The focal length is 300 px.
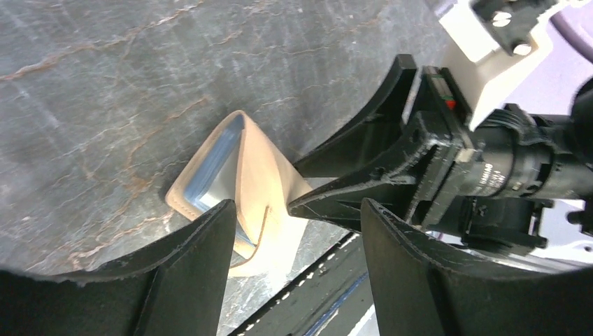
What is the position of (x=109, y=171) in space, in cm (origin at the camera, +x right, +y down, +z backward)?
(-10.2, 0.2, -16.0)

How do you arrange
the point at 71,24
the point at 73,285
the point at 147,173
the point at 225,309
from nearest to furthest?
the point at 73,285, the point at 71,24, the point at 147,173, the point at 225,309

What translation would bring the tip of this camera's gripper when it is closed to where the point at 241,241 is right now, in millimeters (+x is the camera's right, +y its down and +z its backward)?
(-36, 27, -41)

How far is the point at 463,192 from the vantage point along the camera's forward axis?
0.188 metres

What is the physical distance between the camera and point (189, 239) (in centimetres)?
9.4

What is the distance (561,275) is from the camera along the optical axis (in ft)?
0.128

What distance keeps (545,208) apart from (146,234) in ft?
1.298

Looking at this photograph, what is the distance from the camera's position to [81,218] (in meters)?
0.153

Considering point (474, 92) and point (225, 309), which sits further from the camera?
point (225, 309)

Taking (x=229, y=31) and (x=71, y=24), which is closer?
(x=71, y=24)

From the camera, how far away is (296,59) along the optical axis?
248mm

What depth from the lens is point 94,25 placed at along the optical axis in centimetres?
14.8

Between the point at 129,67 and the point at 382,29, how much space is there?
0.273 m

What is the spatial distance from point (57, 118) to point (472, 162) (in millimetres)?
206

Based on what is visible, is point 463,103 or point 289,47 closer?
point 463,103

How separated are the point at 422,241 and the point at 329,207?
0.124 metres

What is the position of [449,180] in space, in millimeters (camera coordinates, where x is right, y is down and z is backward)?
(82, 6, -168)

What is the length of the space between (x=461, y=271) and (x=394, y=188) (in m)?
0.131

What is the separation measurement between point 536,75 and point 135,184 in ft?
2.183

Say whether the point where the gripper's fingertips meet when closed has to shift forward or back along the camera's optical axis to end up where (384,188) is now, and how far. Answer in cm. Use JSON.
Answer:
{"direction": "forward", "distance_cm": 4.5}

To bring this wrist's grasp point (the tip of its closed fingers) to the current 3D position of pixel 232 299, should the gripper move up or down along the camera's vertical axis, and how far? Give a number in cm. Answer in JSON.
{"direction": "down", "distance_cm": 8.1}

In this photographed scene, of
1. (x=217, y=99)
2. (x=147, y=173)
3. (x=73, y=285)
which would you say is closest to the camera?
(x=73, y=285)

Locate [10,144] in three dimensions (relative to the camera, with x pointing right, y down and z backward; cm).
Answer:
(-12.8, -1.1, -13.1)

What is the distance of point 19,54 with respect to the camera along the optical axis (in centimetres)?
13.0

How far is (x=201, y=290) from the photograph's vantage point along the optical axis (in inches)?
3.78

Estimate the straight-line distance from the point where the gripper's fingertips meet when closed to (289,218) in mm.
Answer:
81

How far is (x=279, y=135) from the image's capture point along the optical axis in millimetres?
244
